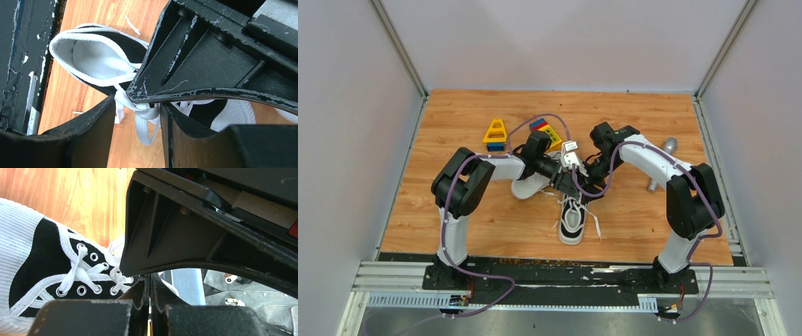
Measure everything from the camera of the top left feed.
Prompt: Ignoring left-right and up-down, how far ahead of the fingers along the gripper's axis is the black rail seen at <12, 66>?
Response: Approx. 11.8 centimetres

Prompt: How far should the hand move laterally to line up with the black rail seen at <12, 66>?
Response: 21.5 centimetres left

